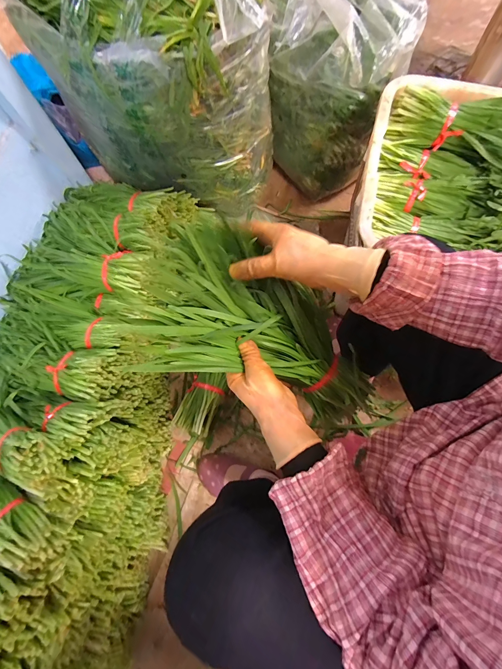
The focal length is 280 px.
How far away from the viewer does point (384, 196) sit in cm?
61.0

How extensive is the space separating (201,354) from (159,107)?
54.0cm

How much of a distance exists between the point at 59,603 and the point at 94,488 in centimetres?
15.7

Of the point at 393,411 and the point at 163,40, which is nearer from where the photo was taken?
the point at 163,40

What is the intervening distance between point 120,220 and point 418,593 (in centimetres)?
80.8

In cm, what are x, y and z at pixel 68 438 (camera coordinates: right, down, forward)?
(-31.2, 17.9, 48.6)

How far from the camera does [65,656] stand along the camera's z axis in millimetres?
466

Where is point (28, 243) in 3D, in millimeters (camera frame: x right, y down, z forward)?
(-589, -243, 752)

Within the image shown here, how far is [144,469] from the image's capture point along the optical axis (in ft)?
1.980

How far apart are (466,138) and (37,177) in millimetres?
997

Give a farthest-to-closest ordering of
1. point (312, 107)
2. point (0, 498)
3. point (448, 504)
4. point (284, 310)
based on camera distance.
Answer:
point (312, 107), point (0, 498), point (284, 310), point (448, 504)

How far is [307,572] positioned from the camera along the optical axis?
0.275m

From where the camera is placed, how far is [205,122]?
60.7cm

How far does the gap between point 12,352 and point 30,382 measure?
106 millimetres

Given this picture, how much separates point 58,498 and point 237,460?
364mm

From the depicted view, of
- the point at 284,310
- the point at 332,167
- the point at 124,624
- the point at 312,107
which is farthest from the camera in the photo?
the point at 332,167

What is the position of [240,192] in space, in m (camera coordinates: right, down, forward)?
(-0.032, -0.415, 0.825)

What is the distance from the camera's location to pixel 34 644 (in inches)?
15.36

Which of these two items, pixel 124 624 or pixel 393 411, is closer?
pixel 124 624

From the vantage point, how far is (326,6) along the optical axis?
1.979ft

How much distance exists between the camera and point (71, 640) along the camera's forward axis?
0.465 meters

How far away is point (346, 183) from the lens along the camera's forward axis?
88.1cm

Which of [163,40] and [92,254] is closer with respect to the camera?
[163,40]
